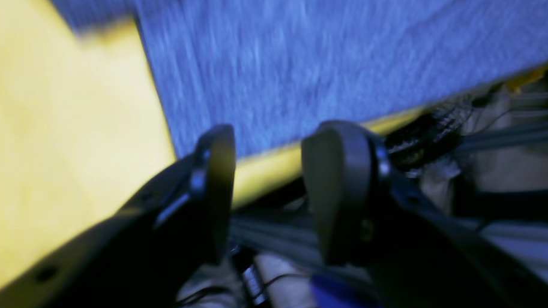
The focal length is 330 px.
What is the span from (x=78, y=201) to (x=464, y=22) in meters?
0.279

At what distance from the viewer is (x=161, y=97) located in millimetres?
171

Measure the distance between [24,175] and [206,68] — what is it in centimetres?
9.8

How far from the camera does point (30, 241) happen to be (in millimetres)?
148

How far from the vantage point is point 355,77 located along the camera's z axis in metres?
0.209

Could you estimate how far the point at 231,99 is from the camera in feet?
0.598

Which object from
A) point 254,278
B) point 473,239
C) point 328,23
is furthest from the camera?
point 254,278

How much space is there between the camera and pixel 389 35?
220mm

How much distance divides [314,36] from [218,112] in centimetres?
7.7

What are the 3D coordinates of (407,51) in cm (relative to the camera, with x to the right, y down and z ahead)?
(9.2, -7.0, 22.4)

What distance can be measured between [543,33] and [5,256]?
40.1 centimetres

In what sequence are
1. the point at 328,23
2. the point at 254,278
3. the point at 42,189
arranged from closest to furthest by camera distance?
the point at 42,189 < the point at 328,23 < the point at 254,278

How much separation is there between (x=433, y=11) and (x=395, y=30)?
0.039 m

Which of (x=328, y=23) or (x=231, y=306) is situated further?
(x=231, y=306)

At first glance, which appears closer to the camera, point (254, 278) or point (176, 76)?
point (176, 76)

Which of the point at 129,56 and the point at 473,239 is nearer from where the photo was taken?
the point at 473,239

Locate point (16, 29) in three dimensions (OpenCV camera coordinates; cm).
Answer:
(-11.6, -5.6, 15.5)

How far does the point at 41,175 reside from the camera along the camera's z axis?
15.2 cm

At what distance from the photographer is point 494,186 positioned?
1457 millimetres

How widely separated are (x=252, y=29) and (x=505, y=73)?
0.670 ft

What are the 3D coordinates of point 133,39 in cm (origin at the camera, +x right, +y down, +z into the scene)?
(-7.0, -5.8, 17.1)

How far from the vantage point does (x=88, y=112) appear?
0.528 feet

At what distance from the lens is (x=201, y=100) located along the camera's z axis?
177 mm
